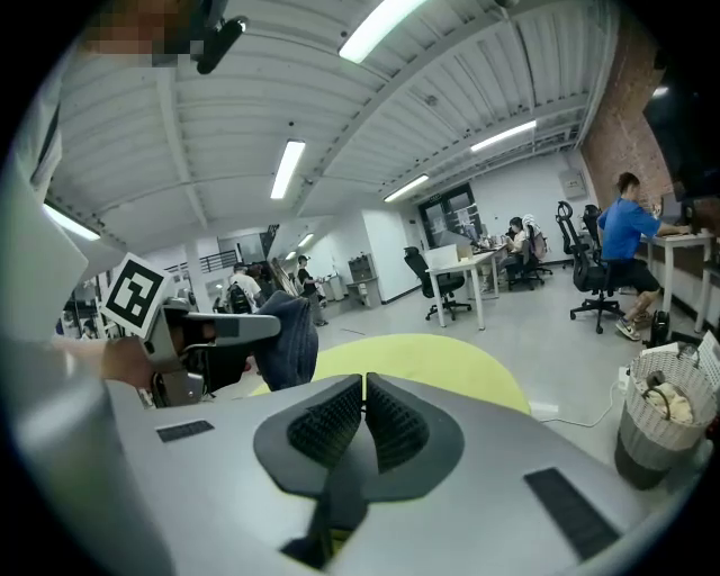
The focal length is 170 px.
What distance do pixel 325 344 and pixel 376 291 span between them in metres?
1.998

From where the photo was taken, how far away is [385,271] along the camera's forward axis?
425.9 centimetres

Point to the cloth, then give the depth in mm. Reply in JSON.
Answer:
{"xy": [289, 336], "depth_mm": 200}

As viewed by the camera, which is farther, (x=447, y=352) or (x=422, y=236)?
(x=422, y=236)

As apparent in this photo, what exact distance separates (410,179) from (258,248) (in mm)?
5135

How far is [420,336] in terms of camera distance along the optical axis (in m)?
0.496

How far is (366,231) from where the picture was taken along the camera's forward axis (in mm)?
4003

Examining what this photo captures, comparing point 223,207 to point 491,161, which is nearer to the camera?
point 223,207

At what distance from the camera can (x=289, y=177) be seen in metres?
1.998

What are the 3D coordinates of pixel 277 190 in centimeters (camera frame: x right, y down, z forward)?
(-131.5, -150.6, 219.3)

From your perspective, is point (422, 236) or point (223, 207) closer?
point (223, 207)

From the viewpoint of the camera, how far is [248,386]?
6.004ft

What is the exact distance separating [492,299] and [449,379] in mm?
2789

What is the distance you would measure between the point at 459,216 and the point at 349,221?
327.1 centimetres

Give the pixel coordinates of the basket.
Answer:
(659,423)

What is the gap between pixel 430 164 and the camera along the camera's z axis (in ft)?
10.024

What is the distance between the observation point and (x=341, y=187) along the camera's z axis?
11.275 feet

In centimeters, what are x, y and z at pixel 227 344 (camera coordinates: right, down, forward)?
(-14.2, 5.6, 14.5)

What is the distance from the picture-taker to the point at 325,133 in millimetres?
1828
